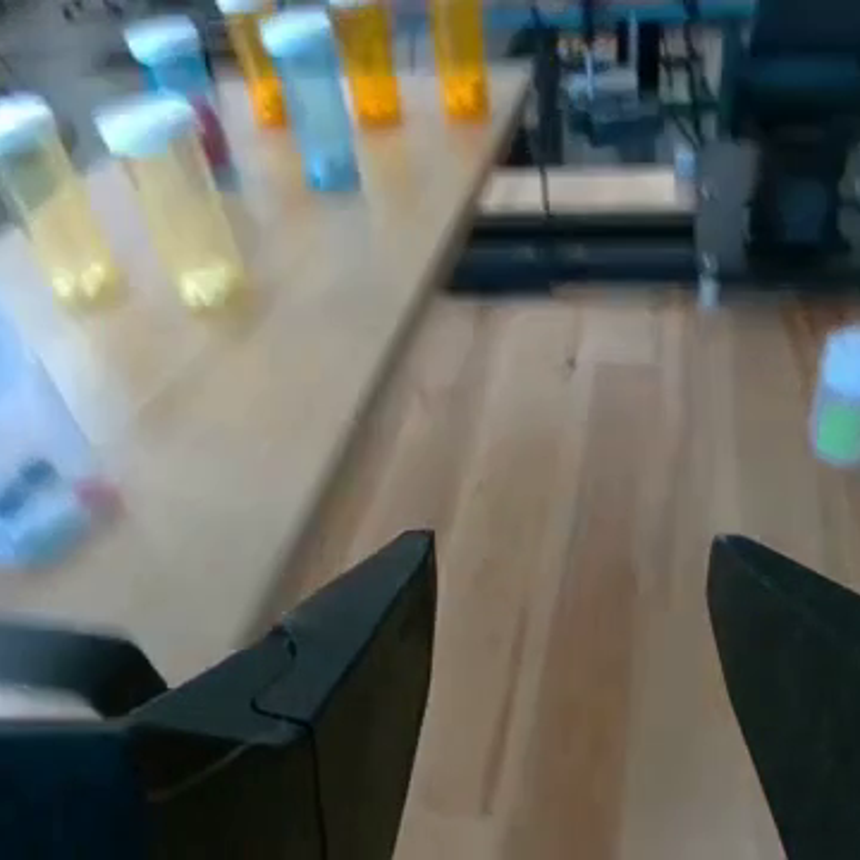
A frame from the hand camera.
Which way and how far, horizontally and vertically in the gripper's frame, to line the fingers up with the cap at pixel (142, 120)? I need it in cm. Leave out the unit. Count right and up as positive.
(-11.8, 6.5)

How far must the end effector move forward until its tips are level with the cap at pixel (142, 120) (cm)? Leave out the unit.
14.2

